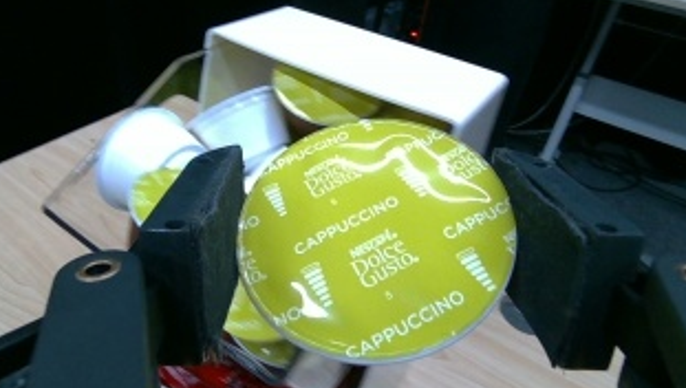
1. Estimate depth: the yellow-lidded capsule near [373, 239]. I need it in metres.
Approx. 0.090 m
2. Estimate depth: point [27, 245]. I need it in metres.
Approx. 0.433 m
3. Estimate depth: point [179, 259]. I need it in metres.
Approx. 0.070 m
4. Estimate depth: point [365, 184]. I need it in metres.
Approx. 0.094 m
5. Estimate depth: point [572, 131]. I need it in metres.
Approx. 2.062 m
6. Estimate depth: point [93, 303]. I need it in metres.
Approx. 0.060 m
